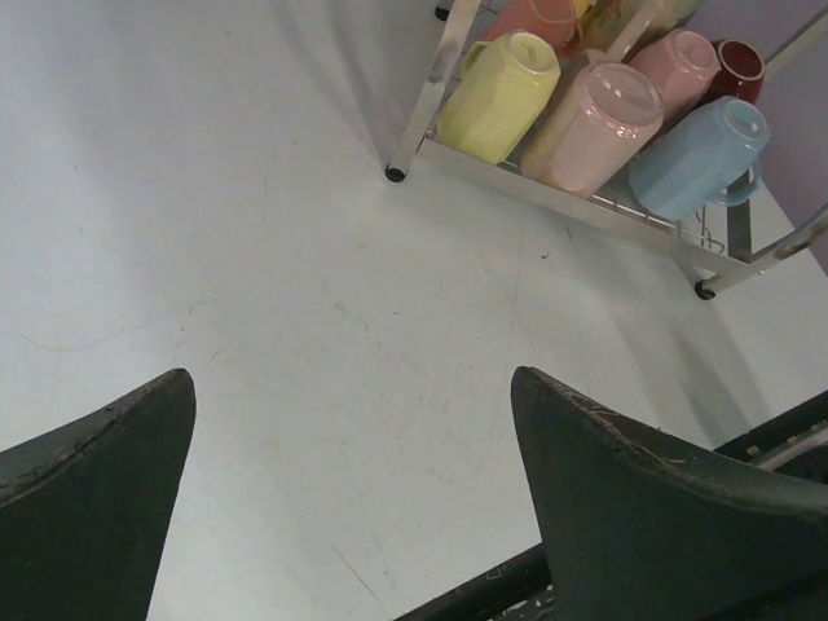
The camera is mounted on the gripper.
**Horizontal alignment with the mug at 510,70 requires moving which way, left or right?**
That's right.

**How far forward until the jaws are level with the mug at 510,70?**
Still 37.8 cm.

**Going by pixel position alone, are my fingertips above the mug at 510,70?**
No.

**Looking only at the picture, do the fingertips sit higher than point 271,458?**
Yes.

